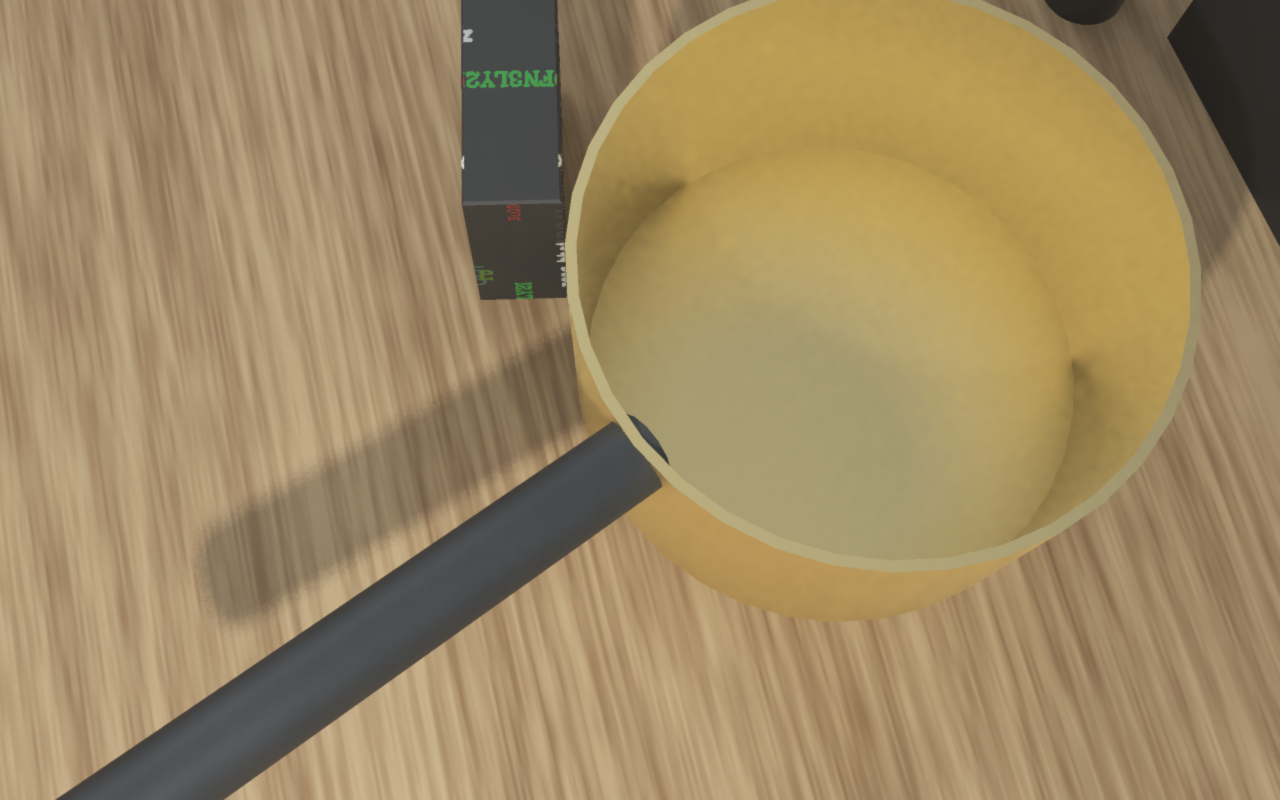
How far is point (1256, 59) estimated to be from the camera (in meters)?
0.477

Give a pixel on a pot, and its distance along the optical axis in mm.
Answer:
(802,346), 479 mm

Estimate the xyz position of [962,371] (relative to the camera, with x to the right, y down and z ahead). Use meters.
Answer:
(0.105, -0.009, 0.478)

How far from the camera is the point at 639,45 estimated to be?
1.689 feet

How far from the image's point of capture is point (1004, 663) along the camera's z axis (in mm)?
453

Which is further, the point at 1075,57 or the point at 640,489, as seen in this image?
the point at 1075,57

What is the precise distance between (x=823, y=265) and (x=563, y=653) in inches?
6.04

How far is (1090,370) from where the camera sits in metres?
0.462

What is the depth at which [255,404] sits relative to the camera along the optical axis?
47.1cm

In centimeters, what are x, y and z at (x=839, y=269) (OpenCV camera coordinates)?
(6.6, -4.3, 48.7)

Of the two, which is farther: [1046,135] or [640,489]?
[1046,135]

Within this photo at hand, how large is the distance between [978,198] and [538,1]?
164 millimetres

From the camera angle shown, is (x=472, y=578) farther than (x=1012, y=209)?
No

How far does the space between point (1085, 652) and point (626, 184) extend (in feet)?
0.666

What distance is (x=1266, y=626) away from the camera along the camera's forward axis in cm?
46.0

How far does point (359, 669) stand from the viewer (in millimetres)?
339

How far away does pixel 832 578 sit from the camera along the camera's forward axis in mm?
382

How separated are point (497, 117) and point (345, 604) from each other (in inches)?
5.98
